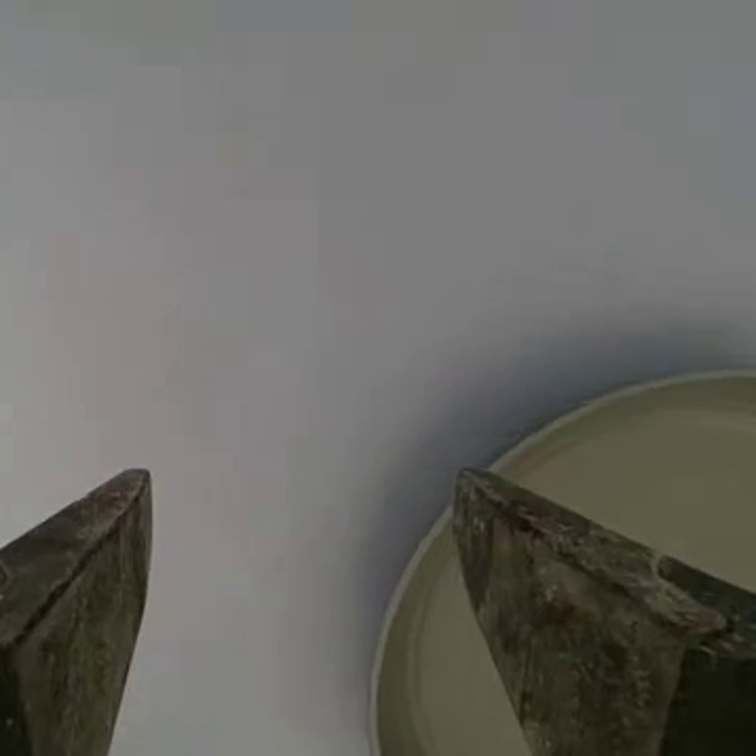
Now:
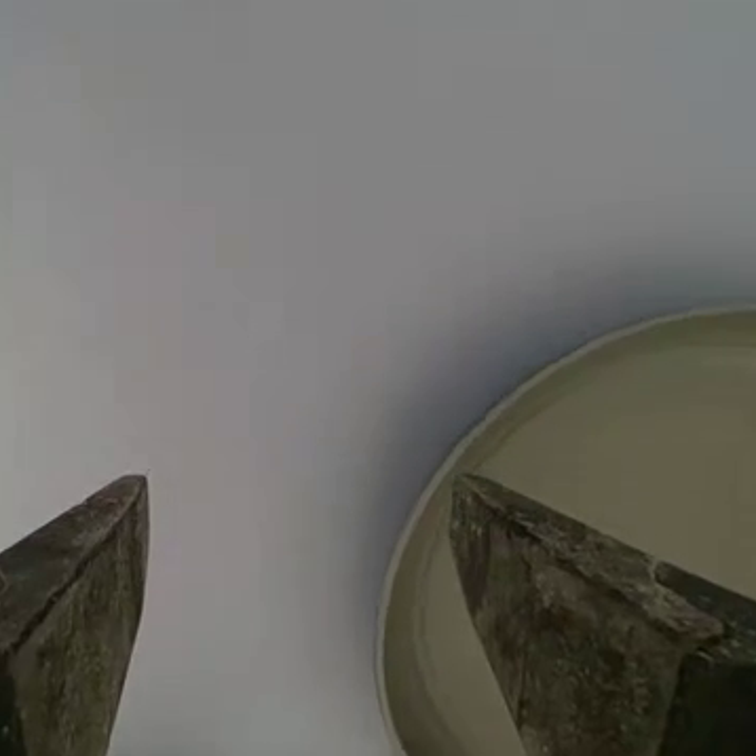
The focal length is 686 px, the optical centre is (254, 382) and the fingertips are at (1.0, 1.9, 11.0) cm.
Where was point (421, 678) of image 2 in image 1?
[410, 715]
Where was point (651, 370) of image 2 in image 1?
[647, 430]
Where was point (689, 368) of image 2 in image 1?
[683, 430]
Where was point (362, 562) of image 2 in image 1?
[362, 595]
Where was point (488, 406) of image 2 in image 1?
[492, 457]
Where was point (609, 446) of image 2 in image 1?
[606, 500]
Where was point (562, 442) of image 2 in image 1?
[561, 493]
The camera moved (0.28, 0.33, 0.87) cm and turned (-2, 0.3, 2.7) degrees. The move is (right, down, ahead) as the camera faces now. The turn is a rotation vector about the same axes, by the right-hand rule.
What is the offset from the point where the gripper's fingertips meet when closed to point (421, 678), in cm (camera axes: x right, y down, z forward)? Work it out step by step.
Same point in image 1: (410, 715)
Lens distortion: small
Corrected for the turn = (410, 715) rotated by (2, -0.3, -2.7) degrees = (418, 678)
Parallax in x = 418 - 421 = -3 px, too small to triangulate
Depth by eye ~ 20.9 cm
Right of the camera = (x - centre x) * depth / focal length = (421 - 254) * 20.9 / 686 = 5.1 cm
Down from the camera = (y - centre y) * depth / focal length = (678 - 382) * 20.9 / 686 = 9.0 cm
From the fingertips = (right, down, depth) - fingertips = (5.1, 9.0, 20.9) - (1.0, 1.9, 11.0) = (4.1, 7.1, 9.9) cm
Would closing now pinch that exact spot? no
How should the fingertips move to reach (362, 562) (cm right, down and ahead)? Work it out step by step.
Same point in image 1: (362, 595)
Lens distortion: small
Corrected for the turn = (362, 595) rotated by (2, -0.3, -2.7) degrees = (367, 564)
Parallax in x = 367 - 362 = 5 px, too small to triangulate
Depth by eye ~ 21.7 cm
Right of the camera = (x - centre x) * depth / focal length = (362 - 254) * 21.7 / 686 = 3.4 cm
Down from the camera = (y - centre y) * depth / focal length = (562 - 382) * 21.7 / 686 = 5.7 cm
From the fingertips = (right, down, depth) - fingertips = (3.4, 5.7, 21.7) - (1.0, 1.9, 11.0) = (2.4, 3.8, 10.7) cm
Would closing now pinch that exact spot? no
